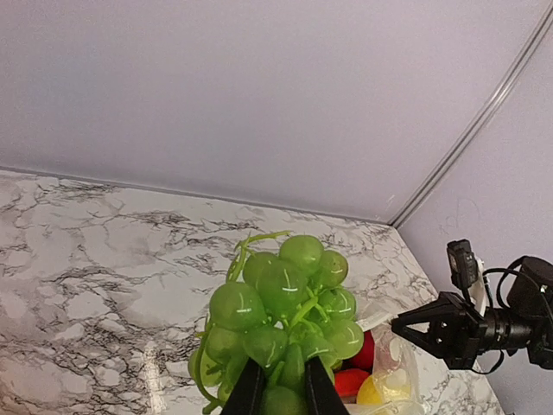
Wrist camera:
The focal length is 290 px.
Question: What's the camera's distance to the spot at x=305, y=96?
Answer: 0.517 m.

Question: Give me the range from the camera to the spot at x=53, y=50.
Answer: 0.293 m.

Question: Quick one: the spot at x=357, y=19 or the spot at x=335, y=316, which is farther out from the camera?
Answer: The spot at x=357, y=19.

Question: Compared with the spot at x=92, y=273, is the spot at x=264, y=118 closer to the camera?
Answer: No.

